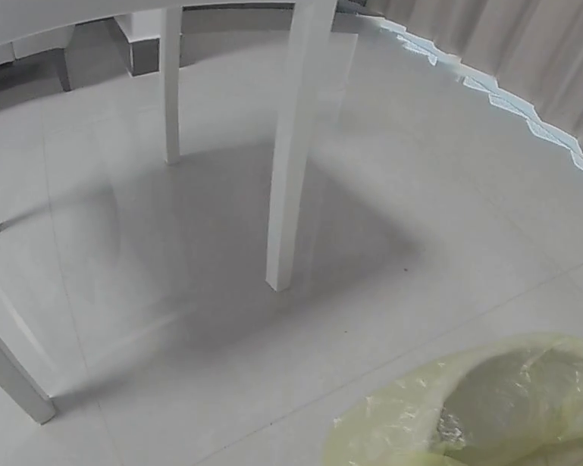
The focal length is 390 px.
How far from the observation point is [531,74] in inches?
51.83

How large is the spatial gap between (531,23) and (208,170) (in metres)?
1.258

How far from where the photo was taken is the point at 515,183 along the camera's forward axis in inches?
35.54

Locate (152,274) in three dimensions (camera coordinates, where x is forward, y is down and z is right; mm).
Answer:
(560, 49, -193)

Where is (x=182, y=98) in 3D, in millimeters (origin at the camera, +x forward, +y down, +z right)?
(1007, -330, -270)

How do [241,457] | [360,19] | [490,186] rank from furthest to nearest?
[360,19]
[490,186]
[241,457]

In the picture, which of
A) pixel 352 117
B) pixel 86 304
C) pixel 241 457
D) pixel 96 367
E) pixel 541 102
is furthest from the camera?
pixel 541 102

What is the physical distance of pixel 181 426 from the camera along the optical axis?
39.5cm

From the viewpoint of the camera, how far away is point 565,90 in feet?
3.858

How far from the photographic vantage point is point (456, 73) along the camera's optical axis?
157.0cm

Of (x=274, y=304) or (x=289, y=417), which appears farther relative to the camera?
(x=274, y=304)

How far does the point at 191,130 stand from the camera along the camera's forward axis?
875mm

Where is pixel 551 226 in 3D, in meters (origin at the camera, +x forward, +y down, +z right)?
(0.785, -0.048, 0.576)

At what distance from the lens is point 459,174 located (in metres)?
0.876

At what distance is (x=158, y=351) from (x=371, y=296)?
0.956 feet

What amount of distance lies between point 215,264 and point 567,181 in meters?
1.008

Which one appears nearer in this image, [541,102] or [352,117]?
[352,117]

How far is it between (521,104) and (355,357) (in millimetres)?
1363

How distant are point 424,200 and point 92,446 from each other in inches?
26.71

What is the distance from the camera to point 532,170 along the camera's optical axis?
0.988 metres

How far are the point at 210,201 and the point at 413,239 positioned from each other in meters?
0.346

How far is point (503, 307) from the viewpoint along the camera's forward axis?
0.565m

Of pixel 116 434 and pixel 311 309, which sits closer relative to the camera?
pixel 116 434
